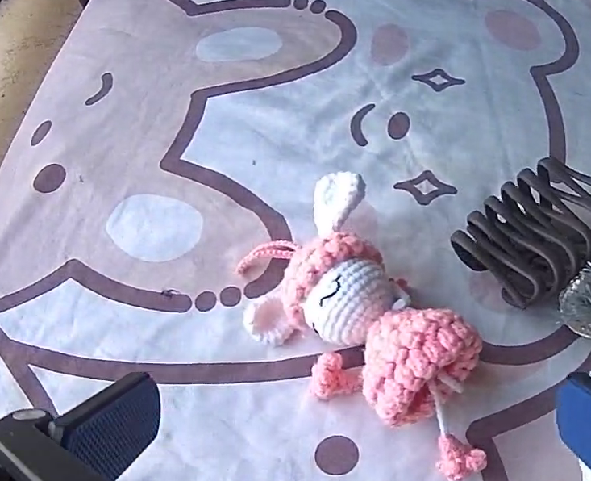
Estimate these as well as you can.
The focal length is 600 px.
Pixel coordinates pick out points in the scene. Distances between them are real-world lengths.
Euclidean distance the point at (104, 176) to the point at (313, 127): 143 mm.
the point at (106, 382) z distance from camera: 311 mm.
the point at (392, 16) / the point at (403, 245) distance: 213 mm.
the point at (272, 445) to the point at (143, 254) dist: 137 mm.
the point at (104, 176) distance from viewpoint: 386 mm.
